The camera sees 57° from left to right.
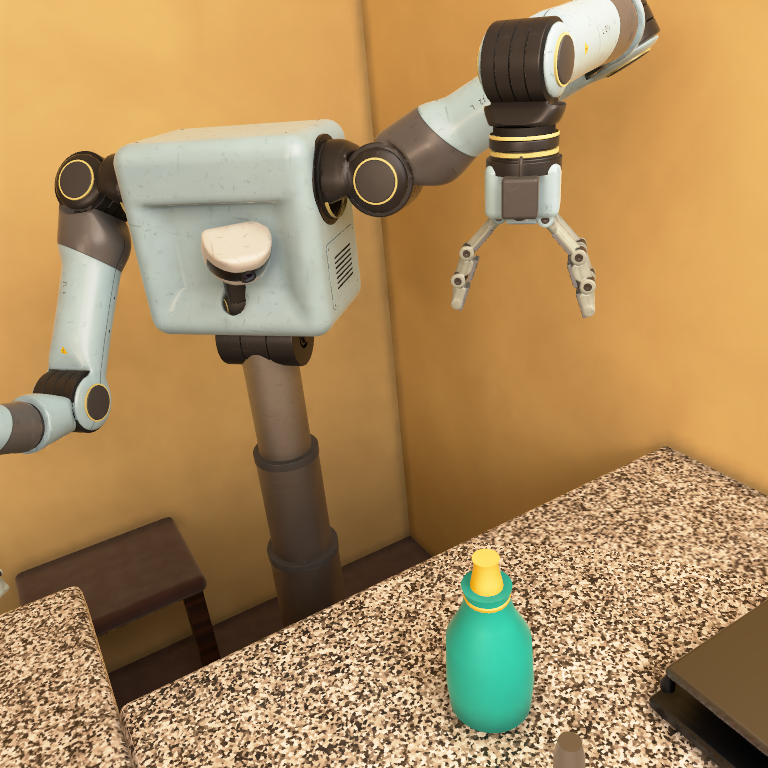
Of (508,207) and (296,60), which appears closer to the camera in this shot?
(508,207)

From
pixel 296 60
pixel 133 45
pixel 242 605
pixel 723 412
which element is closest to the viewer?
pixel 723 412

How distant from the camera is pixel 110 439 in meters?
1.933

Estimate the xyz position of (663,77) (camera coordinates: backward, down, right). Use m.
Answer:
(-1.166, -0.504, 0.460)

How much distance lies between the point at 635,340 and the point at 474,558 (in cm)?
75.2

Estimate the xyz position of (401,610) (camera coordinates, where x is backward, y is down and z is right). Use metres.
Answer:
(-1.067, 0.341, 0.026)

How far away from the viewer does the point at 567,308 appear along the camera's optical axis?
153.2 cm

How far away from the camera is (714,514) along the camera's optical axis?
120.1cm

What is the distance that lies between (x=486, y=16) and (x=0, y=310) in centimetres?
129.0

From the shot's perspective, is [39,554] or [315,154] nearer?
[315,154]

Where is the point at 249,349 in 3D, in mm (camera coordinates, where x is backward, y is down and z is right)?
(-1179, -57, -224)

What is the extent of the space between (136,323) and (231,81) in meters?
0.662

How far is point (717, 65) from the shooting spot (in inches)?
42.53

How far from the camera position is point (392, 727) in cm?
88.9

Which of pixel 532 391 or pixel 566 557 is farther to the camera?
pixel 532 391

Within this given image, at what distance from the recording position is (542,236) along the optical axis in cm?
153.3

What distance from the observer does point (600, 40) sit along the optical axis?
0.669 m

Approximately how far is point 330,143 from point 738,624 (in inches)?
32.92

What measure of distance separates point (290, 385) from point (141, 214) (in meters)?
0.364

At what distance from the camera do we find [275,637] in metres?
1.041

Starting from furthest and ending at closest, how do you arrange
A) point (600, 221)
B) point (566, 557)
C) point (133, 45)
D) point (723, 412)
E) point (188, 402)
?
point (188, 402), point (133, 45), point (600, 221), point (723, 412), point (566, 557)

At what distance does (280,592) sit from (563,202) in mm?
974

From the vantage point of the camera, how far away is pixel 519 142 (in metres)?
0.620
